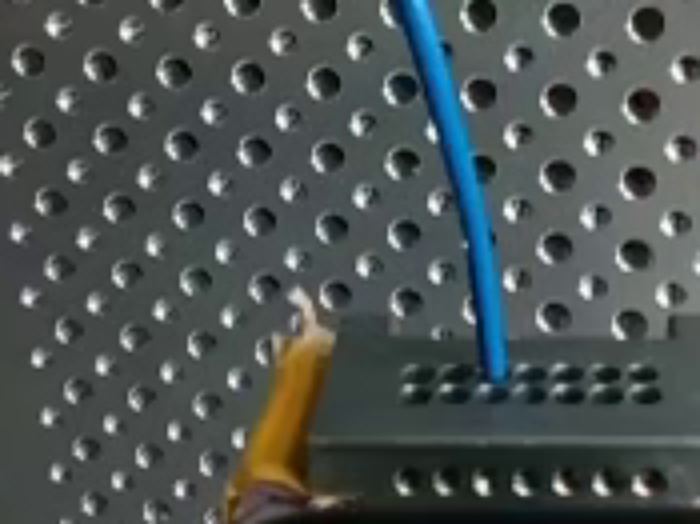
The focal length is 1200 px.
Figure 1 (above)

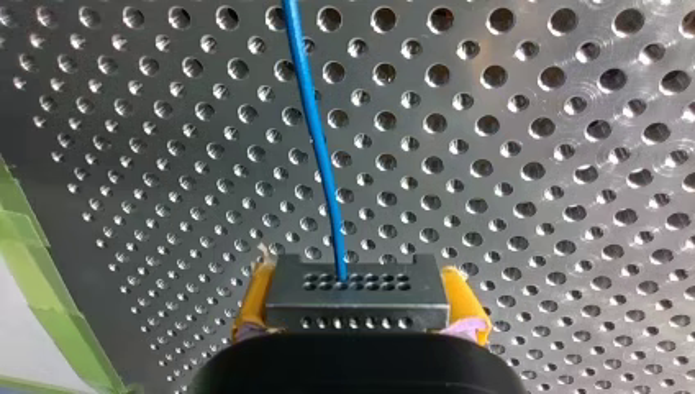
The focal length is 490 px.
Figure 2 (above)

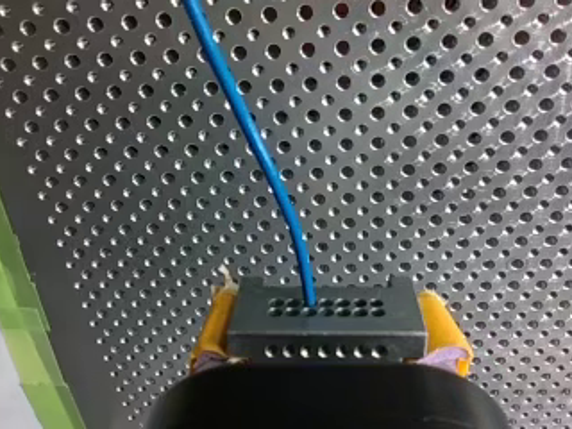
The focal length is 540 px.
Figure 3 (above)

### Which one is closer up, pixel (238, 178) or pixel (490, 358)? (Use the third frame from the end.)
Pixel (490, 358).

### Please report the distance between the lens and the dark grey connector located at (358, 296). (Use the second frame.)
4 inches.

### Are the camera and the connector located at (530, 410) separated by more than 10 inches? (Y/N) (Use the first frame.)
N.

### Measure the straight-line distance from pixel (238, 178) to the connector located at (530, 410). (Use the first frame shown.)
9 inches.

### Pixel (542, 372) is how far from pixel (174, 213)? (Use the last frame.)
13 inches.

